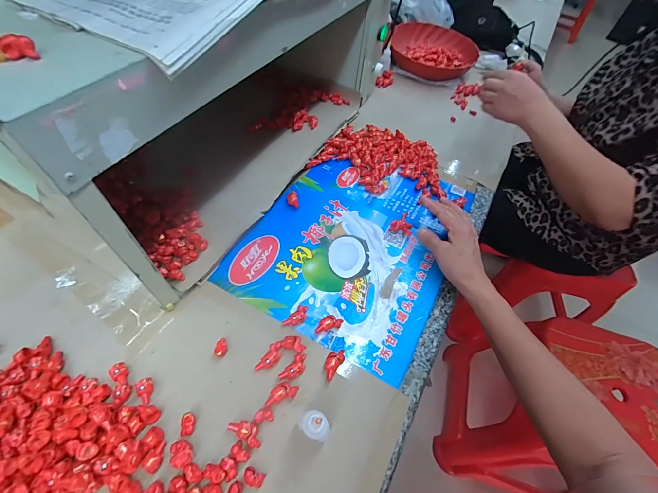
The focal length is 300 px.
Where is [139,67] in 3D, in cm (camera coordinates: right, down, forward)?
(-14.4, -13.7, 23.2)

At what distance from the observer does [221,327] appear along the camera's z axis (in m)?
0.392

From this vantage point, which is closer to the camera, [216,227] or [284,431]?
[284,431]

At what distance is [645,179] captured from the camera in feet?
1.487

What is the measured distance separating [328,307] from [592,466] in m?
0.319

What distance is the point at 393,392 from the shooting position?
367mm

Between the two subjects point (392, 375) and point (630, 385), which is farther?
point (630, 385)

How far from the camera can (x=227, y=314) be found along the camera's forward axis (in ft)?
1.322

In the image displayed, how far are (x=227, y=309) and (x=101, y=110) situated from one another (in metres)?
0.262

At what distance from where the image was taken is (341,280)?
0.447 metres

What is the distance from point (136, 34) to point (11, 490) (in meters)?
0.401

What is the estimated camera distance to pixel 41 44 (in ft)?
0.744

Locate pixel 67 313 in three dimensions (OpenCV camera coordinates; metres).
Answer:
(-0.336, 0.086, 0.391)

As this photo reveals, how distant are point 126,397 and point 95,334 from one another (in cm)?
10.0

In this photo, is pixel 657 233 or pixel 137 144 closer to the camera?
pixel 137 144

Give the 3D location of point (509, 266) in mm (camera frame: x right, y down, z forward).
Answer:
(595, 67, 1006)

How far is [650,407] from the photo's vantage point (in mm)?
621

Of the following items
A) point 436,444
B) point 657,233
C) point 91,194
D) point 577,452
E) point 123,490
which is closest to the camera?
point 91,194

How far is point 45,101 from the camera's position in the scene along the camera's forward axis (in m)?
0.193

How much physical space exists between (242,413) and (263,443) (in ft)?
0.124

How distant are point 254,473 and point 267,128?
1.763 ft

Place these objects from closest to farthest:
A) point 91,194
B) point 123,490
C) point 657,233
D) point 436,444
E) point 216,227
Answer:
point 91,194 < point 123,490 < point 216,227 < point 657,233 < point 436,444

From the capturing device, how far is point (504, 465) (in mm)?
760
